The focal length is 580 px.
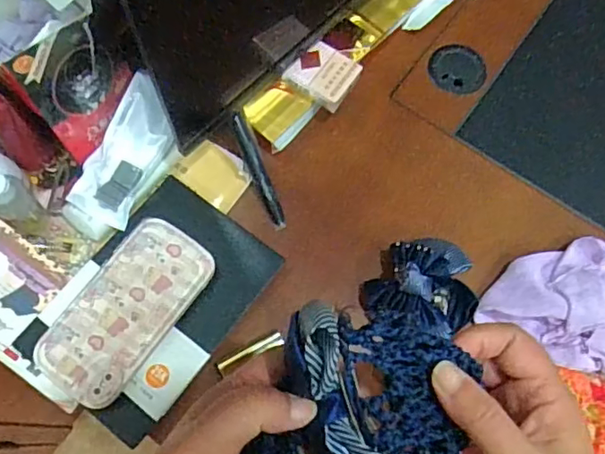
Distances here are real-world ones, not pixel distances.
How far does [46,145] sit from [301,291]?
27.6 centimetres

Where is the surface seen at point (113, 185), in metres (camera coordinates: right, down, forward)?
(-0.178, -0.039, 0.545)

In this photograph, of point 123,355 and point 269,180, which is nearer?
point 123,355

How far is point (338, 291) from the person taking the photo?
1.784 feet

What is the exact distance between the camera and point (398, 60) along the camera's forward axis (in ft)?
2.103

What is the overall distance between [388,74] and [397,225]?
177mm

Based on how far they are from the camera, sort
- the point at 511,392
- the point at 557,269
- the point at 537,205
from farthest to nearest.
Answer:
the point at 537,205
the point at 557,269
the point at 511,392

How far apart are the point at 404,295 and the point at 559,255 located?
0.162 metres

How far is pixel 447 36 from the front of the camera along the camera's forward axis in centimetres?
64.9

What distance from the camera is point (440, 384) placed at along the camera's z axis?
0.289m

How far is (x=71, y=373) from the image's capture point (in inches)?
18.93

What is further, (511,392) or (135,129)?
(135,129)

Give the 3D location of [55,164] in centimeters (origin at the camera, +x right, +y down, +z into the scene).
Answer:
(-24.5, -6.2, 57.4)

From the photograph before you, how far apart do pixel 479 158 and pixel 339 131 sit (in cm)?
14.8

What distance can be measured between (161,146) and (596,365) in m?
0.443

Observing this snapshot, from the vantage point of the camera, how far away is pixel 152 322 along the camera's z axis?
49.7 cm

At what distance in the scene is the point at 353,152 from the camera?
23.75 inches

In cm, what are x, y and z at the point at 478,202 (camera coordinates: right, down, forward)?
(17.6, -2.5, 58.0)

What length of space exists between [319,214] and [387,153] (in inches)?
3.99

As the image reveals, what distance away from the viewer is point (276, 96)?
0.581 m

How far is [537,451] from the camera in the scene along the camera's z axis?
0.271 meters

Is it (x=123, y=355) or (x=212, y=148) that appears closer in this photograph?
(x=123, y=355)

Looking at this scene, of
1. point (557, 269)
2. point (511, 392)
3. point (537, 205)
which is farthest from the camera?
point (537, 205)
